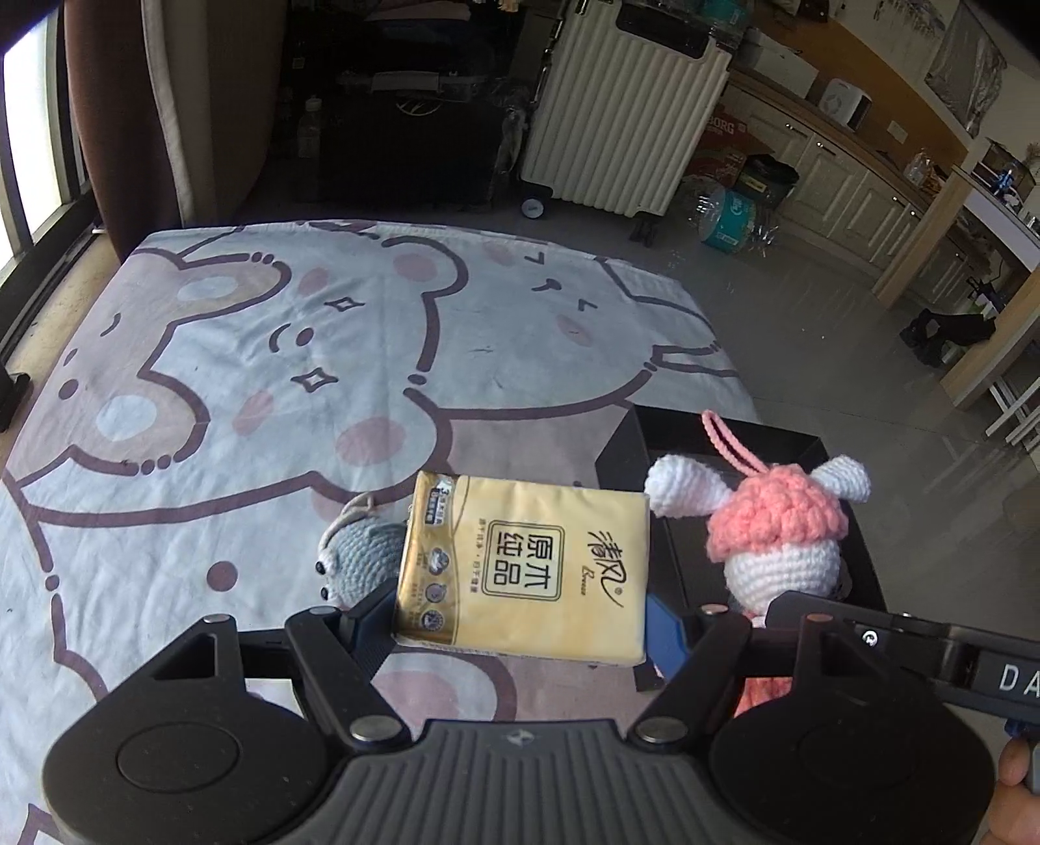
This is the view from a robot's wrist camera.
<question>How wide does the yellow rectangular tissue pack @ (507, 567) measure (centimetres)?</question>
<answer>I'd say 4.6 cm.</answer>
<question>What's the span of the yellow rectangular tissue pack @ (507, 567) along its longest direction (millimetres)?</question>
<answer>It measures roughly 65 mm.</answer>
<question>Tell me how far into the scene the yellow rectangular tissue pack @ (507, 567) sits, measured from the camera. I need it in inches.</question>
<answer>Depth: 4.8 in.</answer>
